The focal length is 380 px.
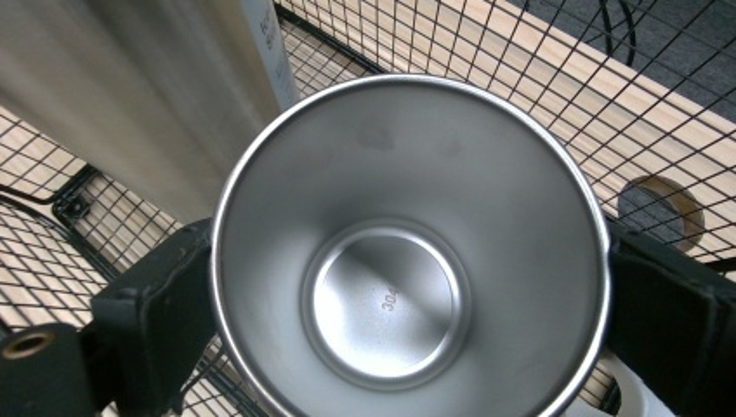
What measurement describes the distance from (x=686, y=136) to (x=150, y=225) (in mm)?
340

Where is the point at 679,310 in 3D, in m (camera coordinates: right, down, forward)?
(0.052, 0.017, 0.062)

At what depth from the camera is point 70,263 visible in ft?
0.741

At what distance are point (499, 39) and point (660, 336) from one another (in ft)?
0.812

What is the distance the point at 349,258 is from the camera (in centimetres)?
12.2

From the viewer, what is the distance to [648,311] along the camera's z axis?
0.068 meters

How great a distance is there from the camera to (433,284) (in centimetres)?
11.8

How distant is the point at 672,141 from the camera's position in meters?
0.238

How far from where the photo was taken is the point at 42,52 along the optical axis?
0.074 m

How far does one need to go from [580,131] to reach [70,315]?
313 millimetres

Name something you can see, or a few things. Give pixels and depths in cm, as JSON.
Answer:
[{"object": "open cup", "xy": [408, 252], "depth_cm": 12.3}]

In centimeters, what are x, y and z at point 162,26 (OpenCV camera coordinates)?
(-4.4, -3.9, 8.1)

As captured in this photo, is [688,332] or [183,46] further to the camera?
[183,46]

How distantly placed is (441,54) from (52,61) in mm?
232

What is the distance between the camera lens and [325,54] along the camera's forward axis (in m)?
0.266

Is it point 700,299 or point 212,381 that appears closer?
point 700,299

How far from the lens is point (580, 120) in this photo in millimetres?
243

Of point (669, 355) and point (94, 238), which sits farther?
point (94, 238)
